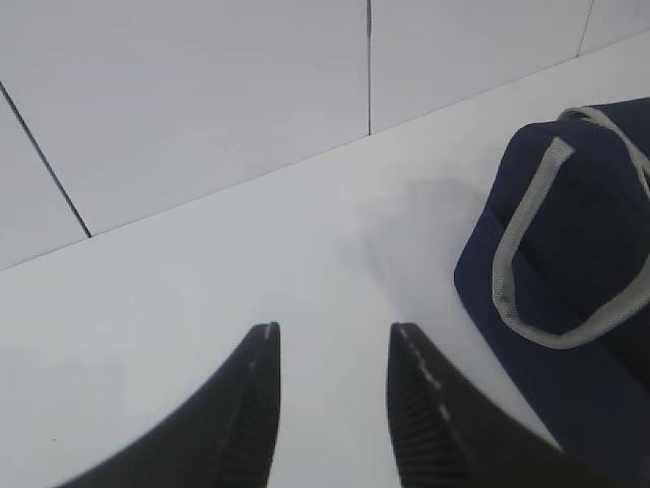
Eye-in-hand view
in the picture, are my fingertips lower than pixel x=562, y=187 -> yes
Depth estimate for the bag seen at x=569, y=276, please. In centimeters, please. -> 34.8
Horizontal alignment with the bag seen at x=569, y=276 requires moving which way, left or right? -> right
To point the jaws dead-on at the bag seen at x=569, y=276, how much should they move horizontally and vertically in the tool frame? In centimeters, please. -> 16.5 right and 8.0 down
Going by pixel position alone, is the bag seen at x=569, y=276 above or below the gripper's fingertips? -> above
